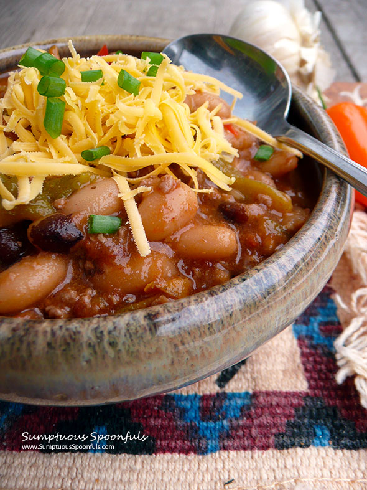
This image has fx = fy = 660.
> distance from the pinto bean located at column 133, row 273 to the black bean located at column 55, row 233?
Approximately 19 millimeters.
> I want to know how far the pinto bean located at column 133, row 273 is from the camera.
Approximately 143 millimeters.
> The chopped green onion located at column 54, row 116: more than 70 millimeters from the lens or not?
Yep.
> Determine the distance from the chopped green onion located at column 54, row 116 to pixel column 208, row 94.
Approximately 49 millimeters.
> Compute the depth of the white bean located at column 207, row 242 in camera coordinates.
Approximately 149 millimeters.
> Which of these two is further from the camera: the black bean located at column 55, row 233, pixel column 208, row 94?
Pixel column 208, row 94.
> Report the depth value at pixel column 153, row 114.
Approximately 152 millimeters.
